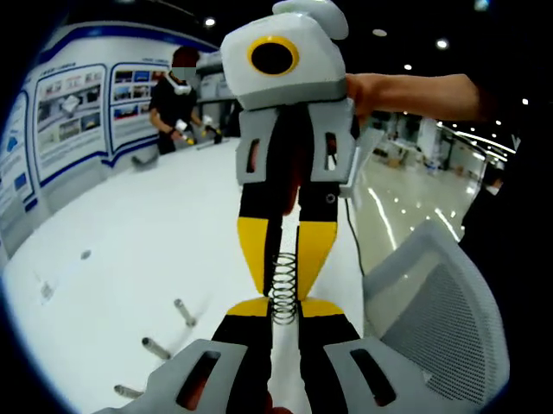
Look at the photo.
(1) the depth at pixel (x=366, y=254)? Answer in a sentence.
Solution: The z-distance from the camera to pixel (x=366, y=254) is 158.2 cm.
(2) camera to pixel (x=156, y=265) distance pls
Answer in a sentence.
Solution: The depth of pixel (x=156, y=265) is 28.3 cm.
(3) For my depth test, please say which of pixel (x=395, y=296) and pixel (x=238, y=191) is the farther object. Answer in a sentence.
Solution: In terms of distance to the camera, between pixel (x=395, y=296) and pixel (x=238, y=191) the larger belongs to pixel (x=238, y=191).
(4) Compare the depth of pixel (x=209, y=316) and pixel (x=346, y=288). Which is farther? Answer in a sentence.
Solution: Looking at pixel (x=209, y=316) and pixel (x=346, y=288), the one further back is pixel (x=346, y=288).
